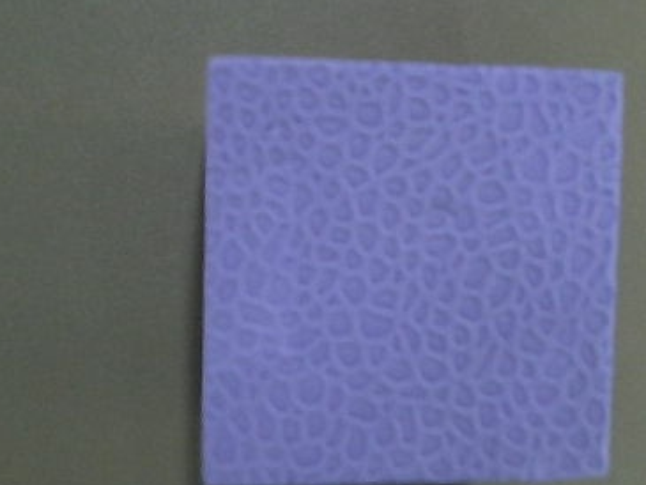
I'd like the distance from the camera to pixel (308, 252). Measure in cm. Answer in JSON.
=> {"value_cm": 11.5}
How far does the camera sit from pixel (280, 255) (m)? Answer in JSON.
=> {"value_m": 0.115}
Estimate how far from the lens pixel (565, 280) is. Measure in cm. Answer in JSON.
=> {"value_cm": 12.1}
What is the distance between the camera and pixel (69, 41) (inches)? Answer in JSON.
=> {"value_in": 6.6}
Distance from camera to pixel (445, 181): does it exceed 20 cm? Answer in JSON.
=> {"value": false}
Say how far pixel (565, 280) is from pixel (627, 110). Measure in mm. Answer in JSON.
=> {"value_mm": 81}
